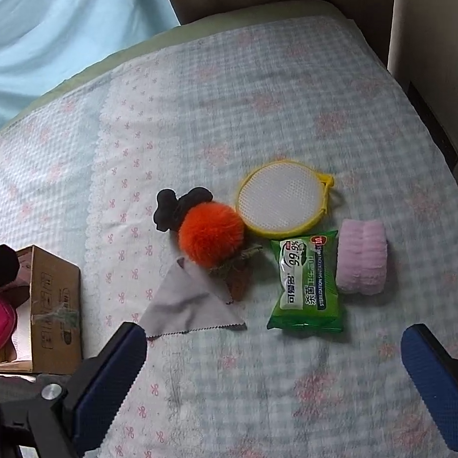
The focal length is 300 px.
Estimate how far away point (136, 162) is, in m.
0.449
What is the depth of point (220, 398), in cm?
30.4
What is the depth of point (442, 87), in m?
0.515
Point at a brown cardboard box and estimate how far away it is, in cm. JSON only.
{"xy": [55, 336], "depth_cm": 30.9}
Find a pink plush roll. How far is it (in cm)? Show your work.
Location: (362, 240)
Edge pixels: (360, 292), (363, 221)
Span in the image = sqrt((363 - 360)^2 + (292 - 221)^2) = 71 px
True span: about 7.5 cm
Depth = focal length * true span / span in the image = 300 * 7.5 / 71 = 31.7 cm
